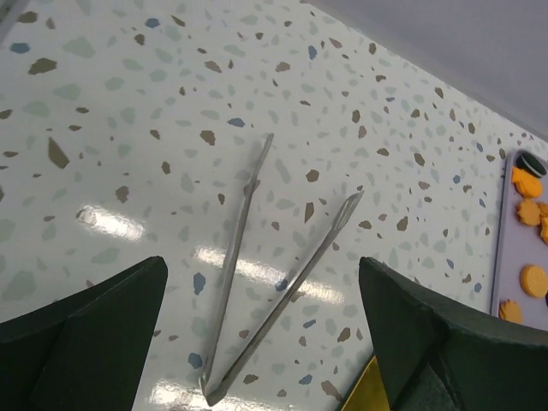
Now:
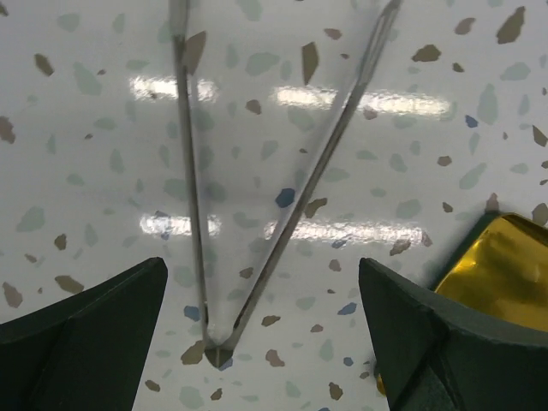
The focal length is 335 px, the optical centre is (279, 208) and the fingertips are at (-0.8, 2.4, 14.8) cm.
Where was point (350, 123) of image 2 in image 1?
[327, 249]
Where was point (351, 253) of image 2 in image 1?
[314, 334]
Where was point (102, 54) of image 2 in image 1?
[201, 173]
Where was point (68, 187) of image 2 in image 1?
[145, 240]
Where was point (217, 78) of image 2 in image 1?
[260, 205]
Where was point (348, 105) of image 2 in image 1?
[326, 239]
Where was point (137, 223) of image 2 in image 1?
[182, 278]
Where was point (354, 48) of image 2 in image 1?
[331, 211]
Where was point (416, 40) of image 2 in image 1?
[361, 217]
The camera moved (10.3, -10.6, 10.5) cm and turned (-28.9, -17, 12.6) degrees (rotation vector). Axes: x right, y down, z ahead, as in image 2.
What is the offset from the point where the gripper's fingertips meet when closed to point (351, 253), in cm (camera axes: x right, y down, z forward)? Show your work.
Same point in image 1: (314, 334)
Lens distortion: small
Without the rotation = (314, 334) rotated by (28.9, 17, -12.6) degrees = (427, 140)
Disparity in y = 140 - 253 = -113 px
Pixels from centre = 140 - 208 = -68 px
Depth = (focal length * move down - pixels from centre * move ahead) / disparity = (335 * (-10.6) - (-68) * 10.5) / (-113) = (-3551 - (-714)) / (-113) = -2837 / (-113) = 25.1 cm
Right of the camera = (x - centre x) * depth / focal length = (351 - 279) * 25.1 / 335 = 5.4 cm
Down from the camera = (y - centre y) * depth / focal length = (253 - 208) * 25.1 / 335 = 3.4 cm
Offset = (right, down, depth) - fingertips = (5.4, 3.4, 25.1) - (-0.8, 2.4, 14.8) = (6.2, 1.0, 10.3) cm
If I closed now, would that point be between the fingertips? no
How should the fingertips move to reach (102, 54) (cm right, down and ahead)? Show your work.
Same point in image 1: (201, 173)
Lens distortion: small
Without the rotation = (201, 173) rotated by (28.9, 17, -12.6) degrees = (270, -9)
Disparity in x = 270 - 102 = 168 px
Pixels from centre = 270 - 279 = -9 px
Depth = (focal length * move right - pixels from centre * move ahead) / disparity = (335 * 10.3 - (-9) * 10.5) / 168 = (3450.5 - (-94.5)) / 168 = 3545 / 168 = 21.1 cm
Right of the camera ≈ -11.3 cm
Down from the camera ≈ -9.8 cm
Offset = (right, down, depth) - fingertips = (-11.3, -9.8, 21.1) - (-0.8, 2.4, 14.8) = (-10.5, -12.2, 6.3) cm
If I closed now, would that point be between the fingertips? no
